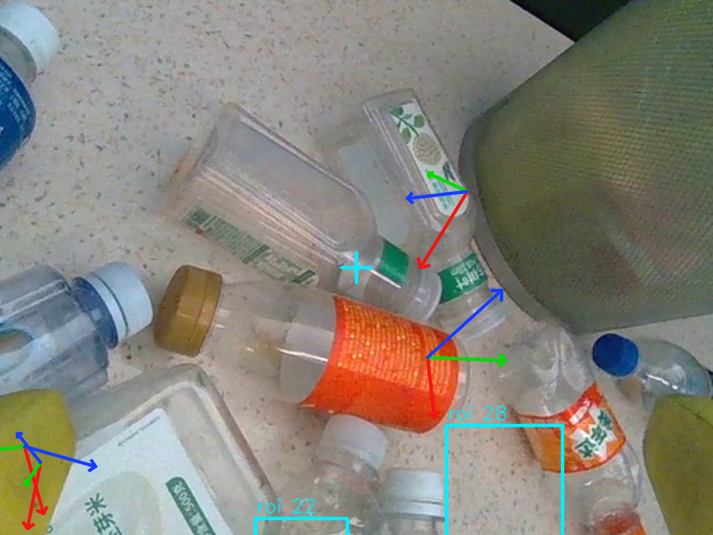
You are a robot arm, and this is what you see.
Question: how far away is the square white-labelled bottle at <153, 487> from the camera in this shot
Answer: roughly 21.1 cm

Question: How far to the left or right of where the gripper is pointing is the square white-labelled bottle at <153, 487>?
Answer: 7.3 cm left

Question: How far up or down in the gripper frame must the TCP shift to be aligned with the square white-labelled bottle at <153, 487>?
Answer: 11.3 cm down

